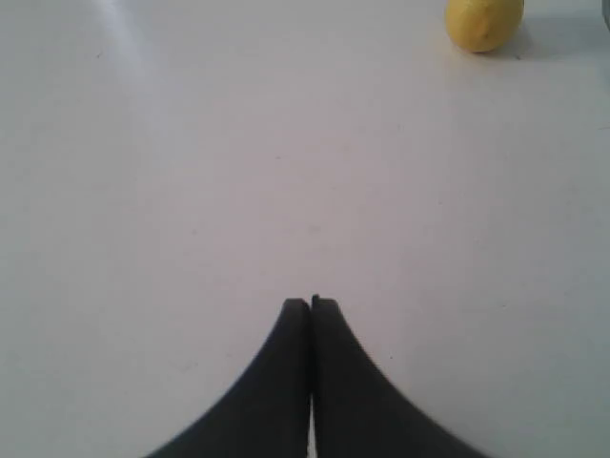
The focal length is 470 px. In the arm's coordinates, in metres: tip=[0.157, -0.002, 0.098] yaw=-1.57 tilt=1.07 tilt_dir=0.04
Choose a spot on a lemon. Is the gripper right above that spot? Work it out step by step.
Lemon: at (479, 24)
Spot straight below the gripper: (323, 444)
Offset right in the picture ≈ 0.121 m
Offset up in the picture ≈ 0.269 m
Picture right, in the arm's axes = (cos(yaw), sin(yaw)) = (cos(-1.57), sin(-1.57)) = (0.001, -1.000)
Picture up, in the arm's axes = (-sin(yaw), cos(yaw)) = (1.000, 0.001)
Move = offset right × picture right + offset up × picture up = 0.121 × (0.001, -1.000) + 0.269 × (1.000, 0.001) = (0.269, -0.121) m
Target = tip + move = (0.157, -0.002) + (0.269, -0.121) = (0.426, -0.123) m
Distance to move = √(0.269² + (-0.121)²) = 0.295 m
Lined up (within 0.02 m)? 0.295 ≥ 0.02, so no
